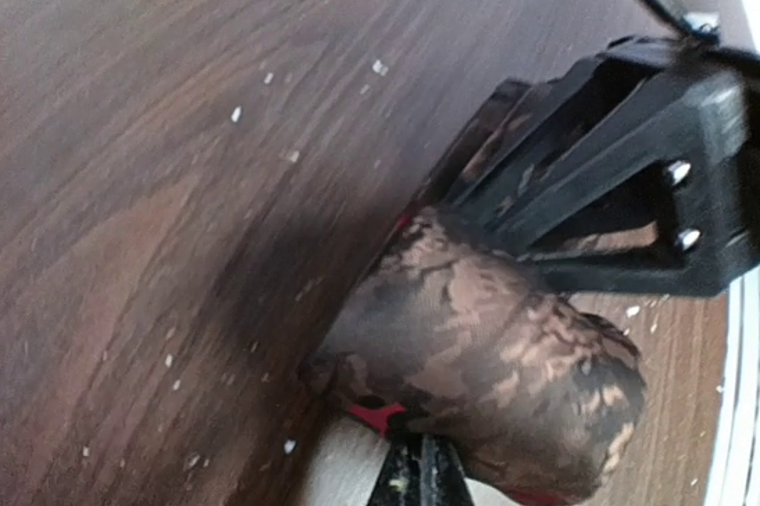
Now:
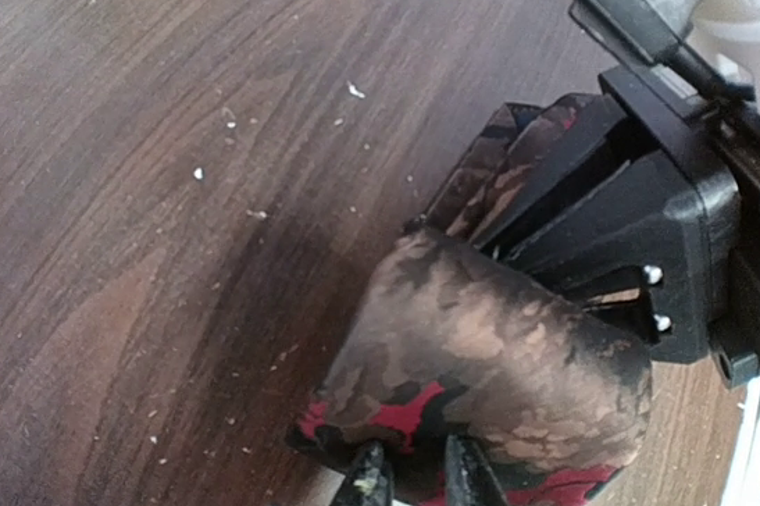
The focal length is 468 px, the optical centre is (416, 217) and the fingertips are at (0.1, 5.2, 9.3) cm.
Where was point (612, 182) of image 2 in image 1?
[628, 101]
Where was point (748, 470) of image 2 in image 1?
[730, 457]
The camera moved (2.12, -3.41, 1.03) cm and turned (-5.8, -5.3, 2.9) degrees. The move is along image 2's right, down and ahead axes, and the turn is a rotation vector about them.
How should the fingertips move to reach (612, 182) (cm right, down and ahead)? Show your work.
Match in image 1: (628, 101)
Lens distortion: too large to triangulate
Estimated depth ≈ 10.4 cm
Right of the camera ≈ 4.6 cm
Down from the camera ≈ -0.8 cm
From the fingertips = (right, down, depth) − fingertips = (4.6, -0.8, 10.4) − (0.1, 5.2, 9.3) = (4.5, -6.0, 1.1) cm
Between the fingers? no
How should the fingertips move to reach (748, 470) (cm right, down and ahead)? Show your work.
Match in image 1: (730, 457)
Lens distortion: too large to triangulate
Estimated depth ≈ 18.0 cm
Right of the camera ≈ 17.6 cm
Down from the camera ≈ 13.4 cm
From the fingertips = (right, down, depth) − fingertips = (17.6, 13.4, 18.0) − (0.1, 5.2, 9.3) = (17.5, 8.2, 8.7) cm
Between the fingers? no
